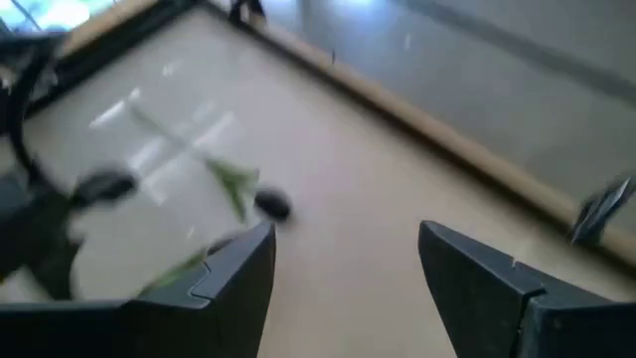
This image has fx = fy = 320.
Input: What is the depth value of the spot at 561,203? I need it in mm.
Output: roughly 347 millimeters
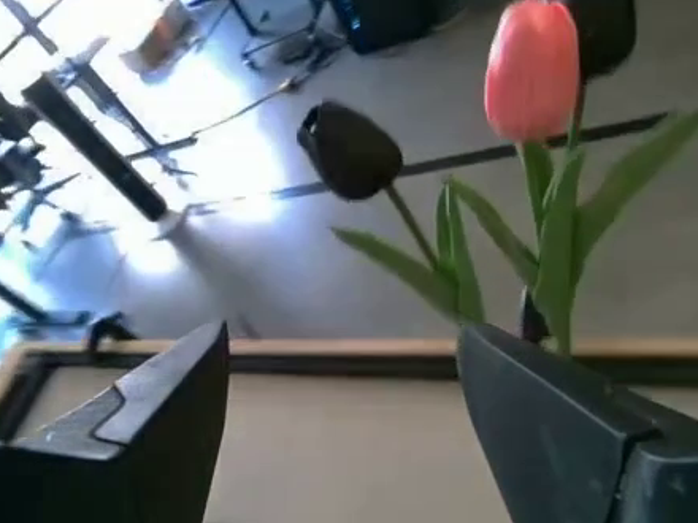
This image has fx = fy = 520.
Input: What is the depth value of the spot at 69,209? I need it in mm.
Output: roughly 3521 millimeters
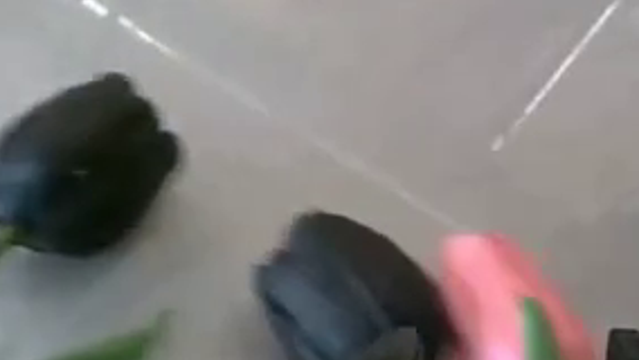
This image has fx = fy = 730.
Input: What is the depth value of the spot at 255,228? I need it in mm.
Output: roughly 201 millimeters
